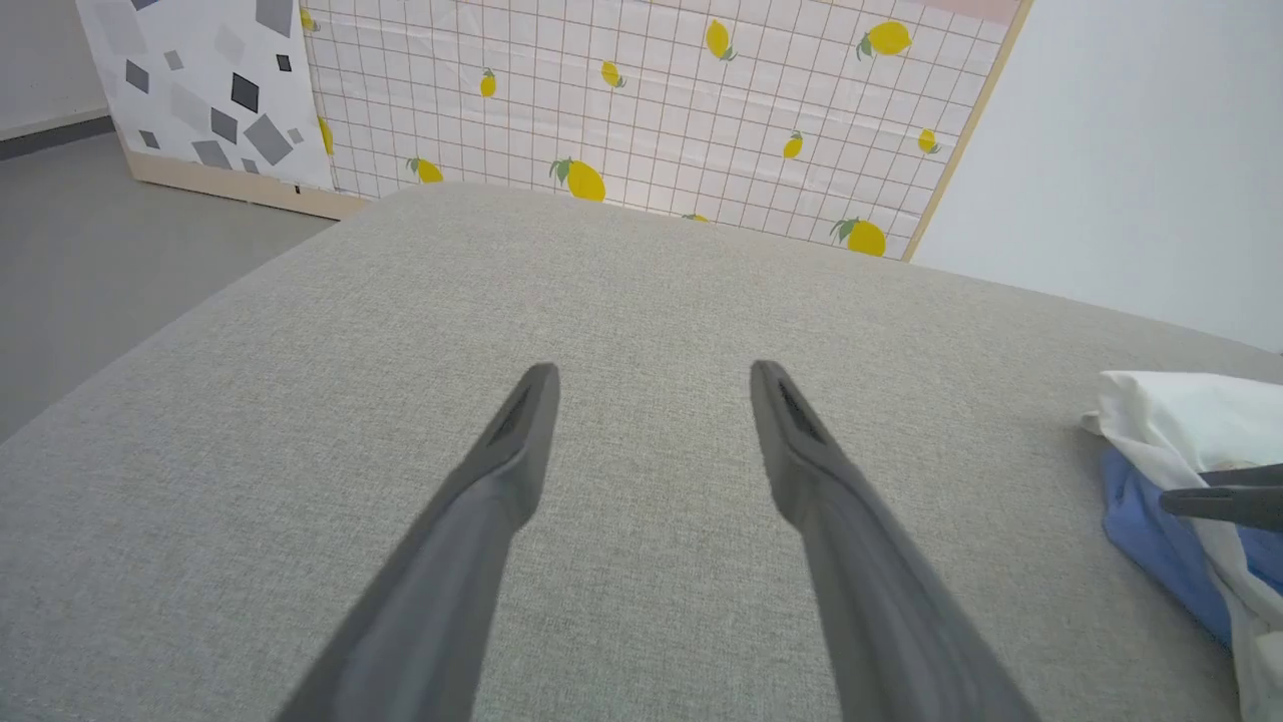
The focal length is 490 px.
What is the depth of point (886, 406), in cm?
30.0
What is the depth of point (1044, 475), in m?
0.27
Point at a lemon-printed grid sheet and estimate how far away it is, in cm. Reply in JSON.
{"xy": [764, 116], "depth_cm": 91.3}
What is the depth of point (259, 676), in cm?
16.1
